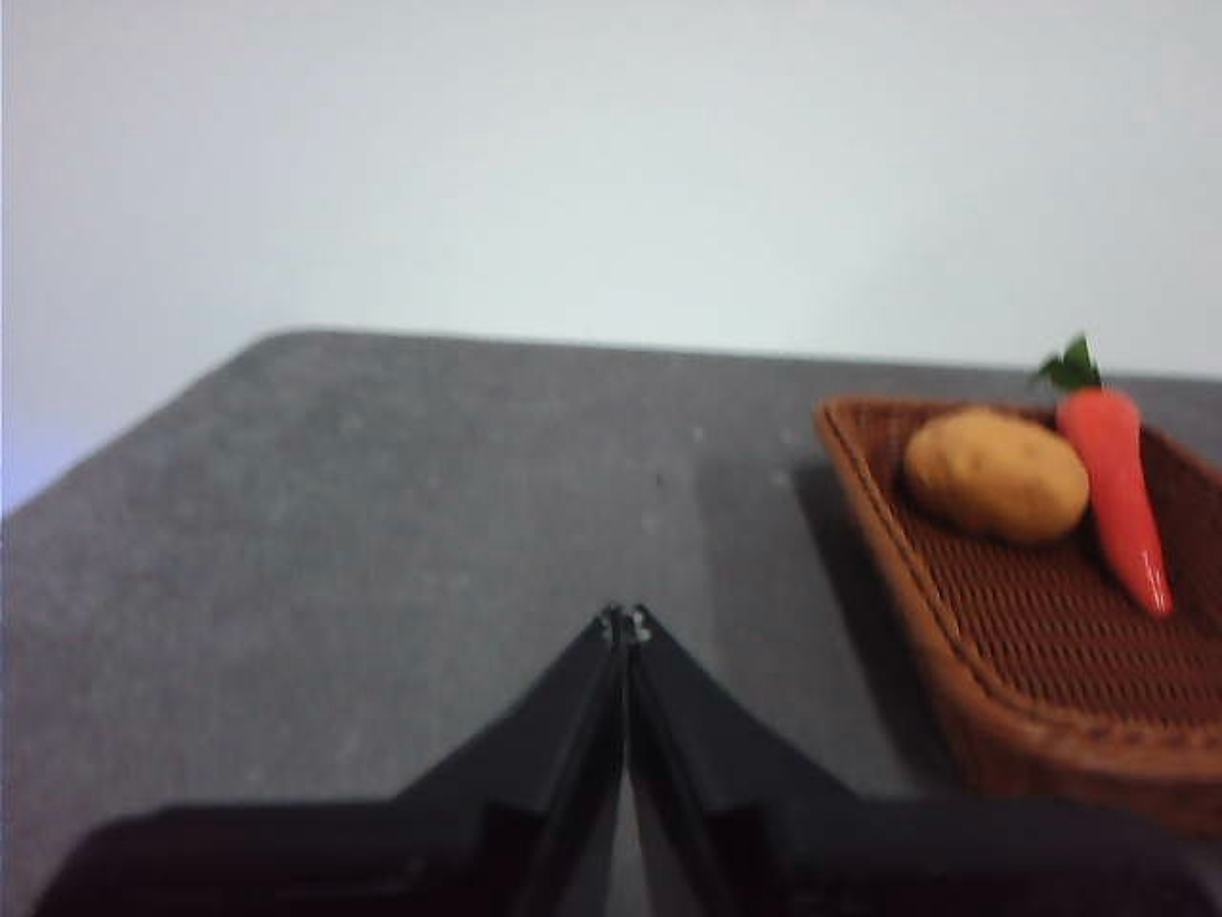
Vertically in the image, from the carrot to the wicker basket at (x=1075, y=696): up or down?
Down.
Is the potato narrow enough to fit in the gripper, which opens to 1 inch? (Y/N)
N.
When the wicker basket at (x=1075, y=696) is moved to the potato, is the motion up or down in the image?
Up.
